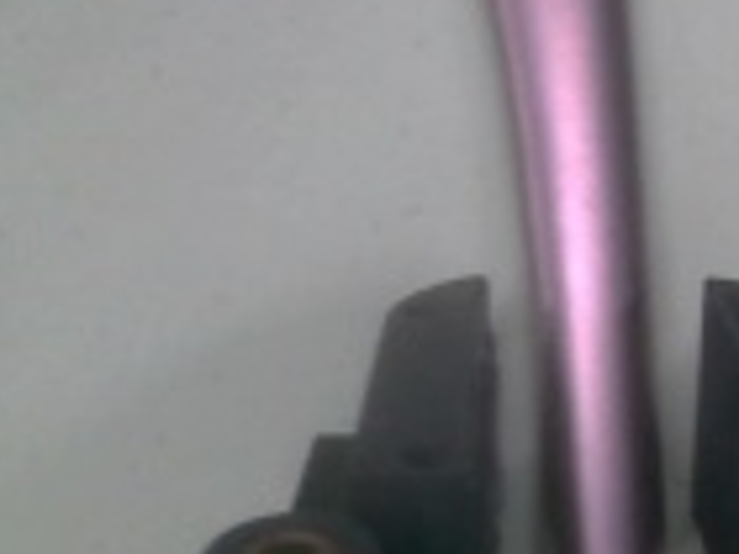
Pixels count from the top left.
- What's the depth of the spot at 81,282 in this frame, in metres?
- 0.119 metres.
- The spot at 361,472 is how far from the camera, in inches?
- 2.9 inches.
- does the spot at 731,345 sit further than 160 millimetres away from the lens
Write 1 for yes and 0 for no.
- 0
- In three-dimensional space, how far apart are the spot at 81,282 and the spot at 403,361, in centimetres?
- 4.5 centimetres.
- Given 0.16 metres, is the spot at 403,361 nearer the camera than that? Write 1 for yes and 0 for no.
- 1
